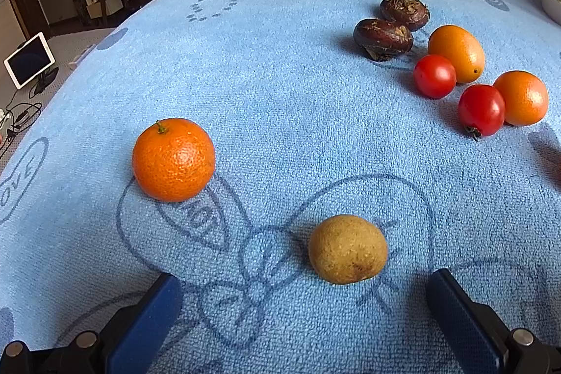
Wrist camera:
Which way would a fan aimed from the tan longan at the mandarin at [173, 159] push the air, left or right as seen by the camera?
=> left
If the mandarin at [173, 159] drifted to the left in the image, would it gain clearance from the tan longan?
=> yes
